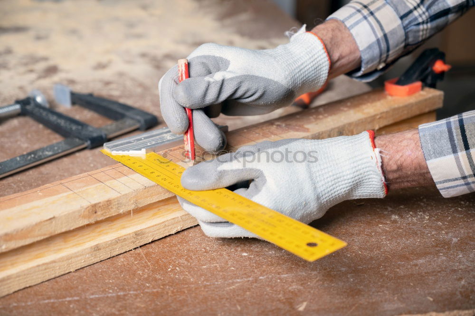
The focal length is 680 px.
(1) Next, the distance between the yellow carpenter square at 238,209 and the white work glove at 289,178.
Solution: 0.063 meters.
(2) What distance separates the yellow carpenter square at 238,209 from the camera?
Solution: 0.607 meters.
(3) 2 meters — is the red pencil at 188,112 closer than that to the camera?
Solution: Yes.
